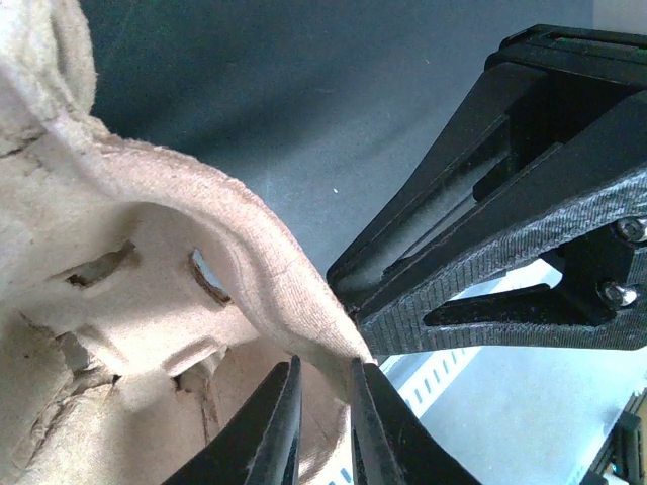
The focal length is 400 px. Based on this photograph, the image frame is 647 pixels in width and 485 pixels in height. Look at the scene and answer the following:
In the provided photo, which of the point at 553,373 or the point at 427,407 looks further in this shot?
the point at 553,373

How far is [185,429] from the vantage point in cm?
11.7

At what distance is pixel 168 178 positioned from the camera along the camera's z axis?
7.1cm

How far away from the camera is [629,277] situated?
3.72 inches

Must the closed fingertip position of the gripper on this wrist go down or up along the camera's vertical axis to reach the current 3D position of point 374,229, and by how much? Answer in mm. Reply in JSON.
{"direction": "up", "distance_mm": 37}

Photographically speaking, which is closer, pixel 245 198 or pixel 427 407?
pixel 245 198

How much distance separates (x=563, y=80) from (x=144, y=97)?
150 mm

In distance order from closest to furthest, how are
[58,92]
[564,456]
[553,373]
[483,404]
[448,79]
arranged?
1. [58,92]
2. [448,79]
3. [483,404]
4. [553,373]
5. [564,456]

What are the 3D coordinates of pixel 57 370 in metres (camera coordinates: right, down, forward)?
(-0.074, 0.035, 0.109)

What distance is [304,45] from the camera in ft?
0.649

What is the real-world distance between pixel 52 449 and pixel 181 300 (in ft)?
0.159

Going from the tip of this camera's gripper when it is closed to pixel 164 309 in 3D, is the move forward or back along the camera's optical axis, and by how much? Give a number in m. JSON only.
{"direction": "forward", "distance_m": 0.022}

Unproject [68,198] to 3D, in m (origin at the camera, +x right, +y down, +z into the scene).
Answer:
(-0.053, -0.010, 0.080)

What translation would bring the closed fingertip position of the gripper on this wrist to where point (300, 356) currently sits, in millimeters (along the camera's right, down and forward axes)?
(-6, -6, 0)

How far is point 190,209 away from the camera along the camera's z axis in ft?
0.244

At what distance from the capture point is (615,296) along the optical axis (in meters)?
0.100

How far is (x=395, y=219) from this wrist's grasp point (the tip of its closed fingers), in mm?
45

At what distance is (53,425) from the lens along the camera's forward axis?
103mm

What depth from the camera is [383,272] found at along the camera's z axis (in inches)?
4.38

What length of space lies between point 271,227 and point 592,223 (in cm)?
6.5

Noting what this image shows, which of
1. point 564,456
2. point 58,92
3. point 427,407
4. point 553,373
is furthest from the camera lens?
point 564,456

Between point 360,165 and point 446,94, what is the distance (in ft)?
0.282

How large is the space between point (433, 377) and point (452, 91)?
0.209 metres

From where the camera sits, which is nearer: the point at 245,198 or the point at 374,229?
the point at 245,198

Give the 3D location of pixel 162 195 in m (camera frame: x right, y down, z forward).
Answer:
(-0.030, -0.009, 0.073)

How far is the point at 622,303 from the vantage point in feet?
0.323

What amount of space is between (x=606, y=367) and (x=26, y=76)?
0.655m
